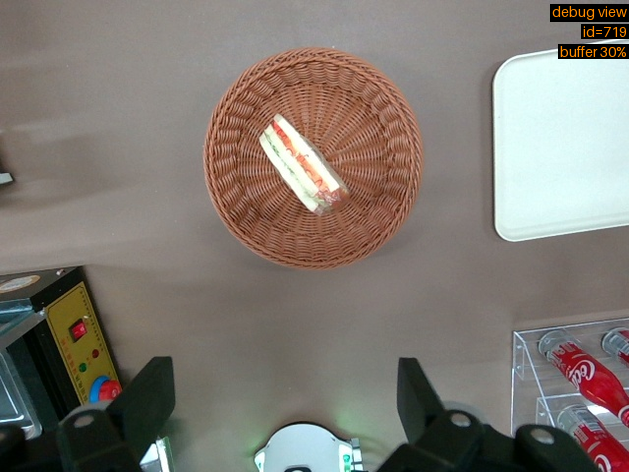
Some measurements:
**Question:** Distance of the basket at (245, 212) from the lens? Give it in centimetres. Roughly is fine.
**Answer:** 56

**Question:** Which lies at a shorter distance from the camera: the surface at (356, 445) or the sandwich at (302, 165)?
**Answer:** sandwich at (302, 165)

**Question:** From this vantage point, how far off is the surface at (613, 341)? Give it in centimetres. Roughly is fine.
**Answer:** 64

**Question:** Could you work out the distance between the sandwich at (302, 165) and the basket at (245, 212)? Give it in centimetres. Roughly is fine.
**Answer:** 14

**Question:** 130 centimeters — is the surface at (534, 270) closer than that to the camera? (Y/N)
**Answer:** Y

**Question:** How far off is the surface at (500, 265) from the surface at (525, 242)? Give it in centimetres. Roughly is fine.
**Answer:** 5

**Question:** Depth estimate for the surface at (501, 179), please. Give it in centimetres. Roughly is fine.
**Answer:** 57

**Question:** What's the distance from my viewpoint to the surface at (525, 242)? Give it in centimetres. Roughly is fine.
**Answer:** 60

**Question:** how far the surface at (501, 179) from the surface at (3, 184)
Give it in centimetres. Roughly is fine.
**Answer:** 75

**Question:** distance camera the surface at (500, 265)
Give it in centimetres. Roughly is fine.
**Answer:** 61

